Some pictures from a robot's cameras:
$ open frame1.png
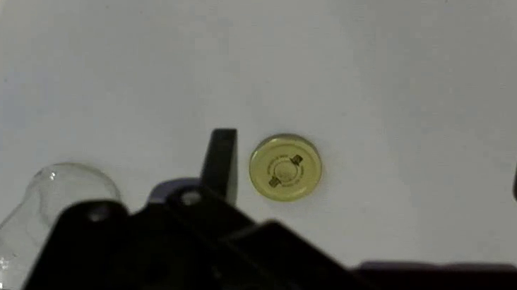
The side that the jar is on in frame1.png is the left.
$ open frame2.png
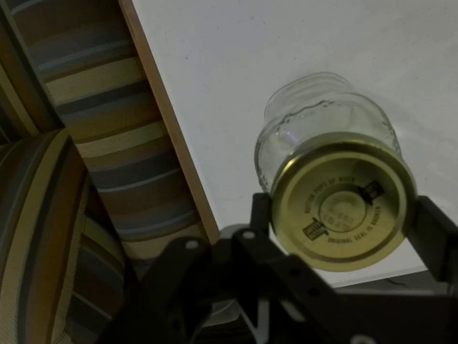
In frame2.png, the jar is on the right.
